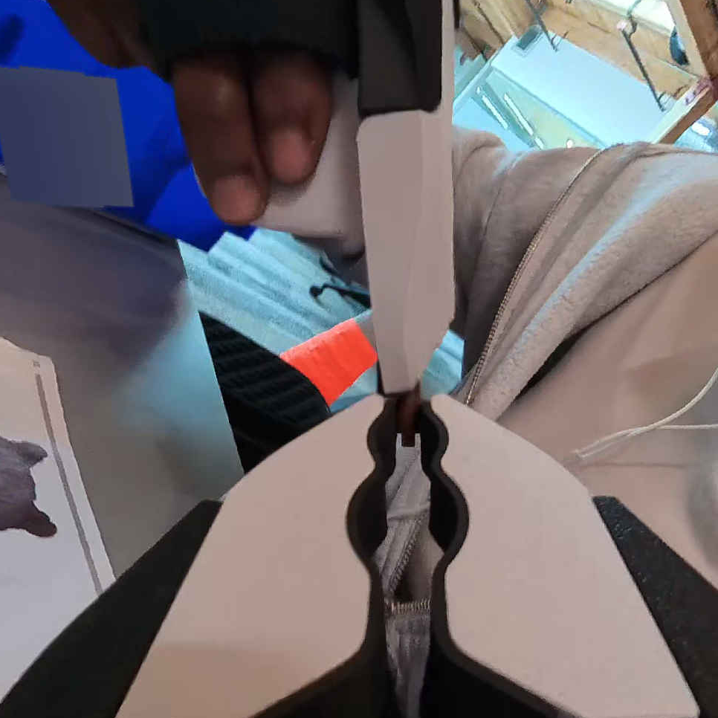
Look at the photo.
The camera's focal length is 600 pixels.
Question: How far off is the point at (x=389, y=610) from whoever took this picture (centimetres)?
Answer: It's about 27.5 centimetres away.

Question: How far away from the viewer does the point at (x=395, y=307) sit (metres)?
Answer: Roughly 0.126 metres from the viewpoint.

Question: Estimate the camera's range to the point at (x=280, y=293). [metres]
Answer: The camera is 2.844 metres from the point at (x=280, y=293).

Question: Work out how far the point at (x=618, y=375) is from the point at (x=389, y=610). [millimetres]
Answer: Straight line: 158 millimetres.

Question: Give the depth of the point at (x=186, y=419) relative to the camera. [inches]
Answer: 13.1 inches or so.

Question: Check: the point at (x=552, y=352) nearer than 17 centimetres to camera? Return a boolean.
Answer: False

